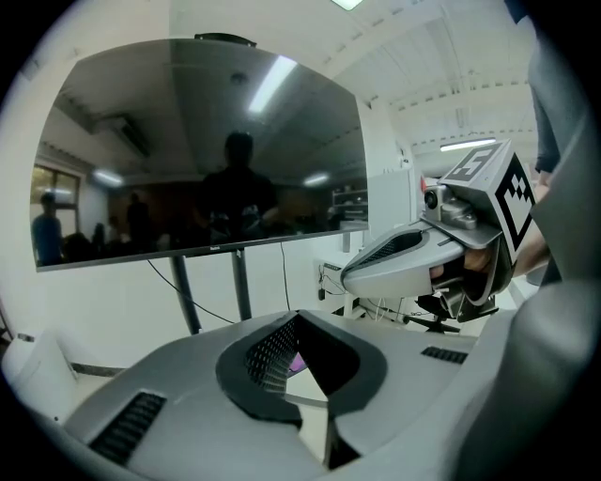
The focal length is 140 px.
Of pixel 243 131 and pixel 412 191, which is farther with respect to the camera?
pixel 412 191

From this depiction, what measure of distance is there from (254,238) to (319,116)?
1.588ft

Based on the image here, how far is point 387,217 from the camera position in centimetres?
123.3

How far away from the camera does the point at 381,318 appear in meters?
1.18

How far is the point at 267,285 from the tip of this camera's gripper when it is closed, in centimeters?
89.6

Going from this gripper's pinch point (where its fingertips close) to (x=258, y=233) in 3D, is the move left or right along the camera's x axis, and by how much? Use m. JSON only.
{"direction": "left", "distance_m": 0.116}

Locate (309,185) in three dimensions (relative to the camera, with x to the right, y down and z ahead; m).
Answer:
(0.029, -0.169, 0.430)

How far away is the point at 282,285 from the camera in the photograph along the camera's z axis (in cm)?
98.9

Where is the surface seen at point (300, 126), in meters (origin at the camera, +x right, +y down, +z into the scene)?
(-0.001, -0.360, 0.383)

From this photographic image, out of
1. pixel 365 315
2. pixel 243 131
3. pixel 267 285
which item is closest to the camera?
pixel 243 131

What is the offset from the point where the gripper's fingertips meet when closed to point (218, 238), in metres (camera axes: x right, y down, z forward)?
(-0.201, -0.055, 0.198)

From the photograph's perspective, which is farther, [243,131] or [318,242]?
[318,242]

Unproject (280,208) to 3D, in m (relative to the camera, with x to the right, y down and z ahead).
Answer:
(-0.055, -0.086, 0.387)

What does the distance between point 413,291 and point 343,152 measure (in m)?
0.56

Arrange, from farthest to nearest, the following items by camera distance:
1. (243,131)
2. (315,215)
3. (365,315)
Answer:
(365,315), (315,215), (243,131)

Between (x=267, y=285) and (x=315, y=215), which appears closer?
(x=315, y=215)

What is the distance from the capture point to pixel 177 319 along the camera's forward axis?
0.68 metres

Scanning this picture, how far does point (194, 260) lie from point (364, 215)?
95.3 cm

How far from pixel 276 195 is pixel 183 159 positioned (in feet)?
0.81

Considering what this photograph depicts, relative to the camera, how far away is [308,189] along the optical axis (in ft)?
1.41

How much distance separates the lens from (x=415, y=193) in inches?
40.05

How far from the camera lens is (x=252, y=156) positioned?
1.070 feet

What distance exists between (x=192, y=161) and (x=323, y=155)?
1.293ft

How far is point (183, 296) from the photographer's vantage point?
0.38 meters

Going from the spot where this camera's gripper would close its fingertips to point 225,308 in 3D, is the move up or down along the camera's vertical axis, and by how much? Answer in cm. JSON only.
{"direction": "down", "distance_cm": 41.2}

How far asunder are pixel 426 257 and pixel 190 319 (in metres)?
0.65

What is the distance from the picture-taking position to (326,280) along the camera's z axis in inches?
44.66
